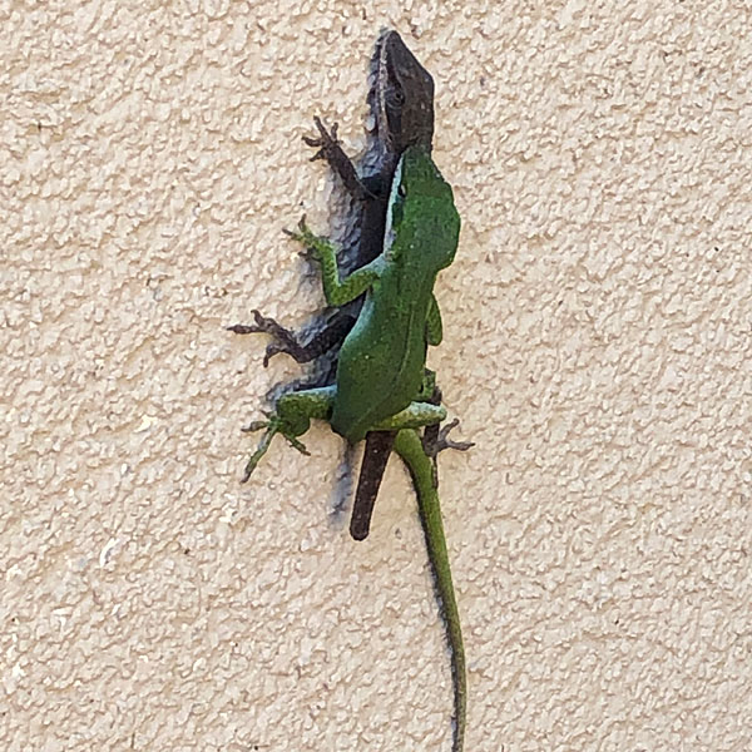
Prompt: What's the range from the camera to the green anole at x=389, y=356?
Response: 351 mm

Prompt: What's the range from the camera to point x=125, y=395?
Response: 337 mm

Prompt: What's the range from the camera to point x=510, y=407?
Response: 397 mm

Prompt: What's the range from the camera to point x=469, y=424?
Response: 391 mm

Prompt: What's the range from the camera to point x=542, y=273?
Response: 393 mm

